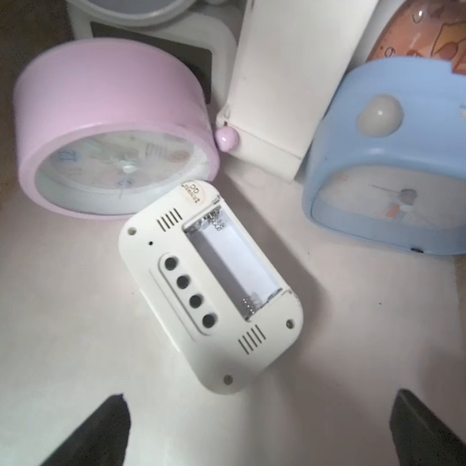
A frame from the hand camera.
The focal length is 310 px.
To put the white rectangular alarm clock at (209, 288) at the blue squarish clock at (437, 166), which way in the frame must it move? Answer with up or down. up
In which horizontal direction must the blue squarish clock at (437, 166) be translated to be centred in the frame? left
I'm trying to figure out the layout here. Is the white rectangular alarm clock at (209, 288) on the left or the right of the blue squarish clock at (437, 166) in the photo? left
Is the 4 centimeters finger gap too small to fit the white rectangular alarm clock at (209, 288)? yes
